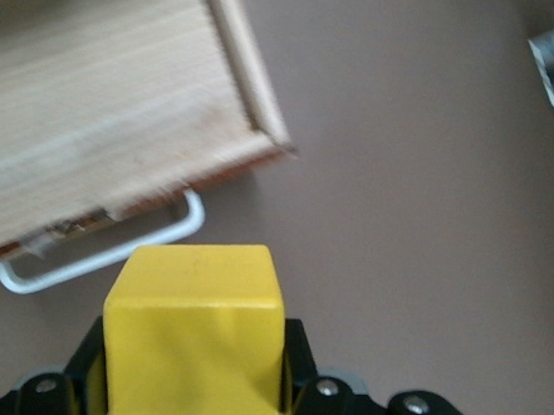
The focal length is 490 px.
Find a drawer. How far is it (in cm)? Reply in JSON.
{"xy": [98, 89], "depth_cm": 40.0}
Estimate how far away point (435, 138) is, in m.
0.538
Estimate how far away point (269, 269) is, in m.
0.162
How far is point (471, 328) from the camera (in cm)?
54.6
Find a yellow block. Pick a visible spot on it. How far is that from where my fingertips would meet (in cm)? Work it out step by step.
Where the fingertips would meet: pixel (202, 345), depth ≈ 16.4 cm
Yellow block: pixel (194, 316), depth ≈ 13.6 cm
Ahead = object depth − fingertip depth = 13.6 − 16.4 = -2.8 cm
Right of the fingertips ≈ 0.0 cm
Down from the fingertips ≈ -1.8 cm
Distance = √(ahead² + right² + down²) = √((-2.8)² + 0.0² + (-1.8)²) = 3.3 cm
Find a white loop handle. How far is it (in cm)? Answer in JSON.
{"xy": [179, 234], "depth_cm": 50.4}
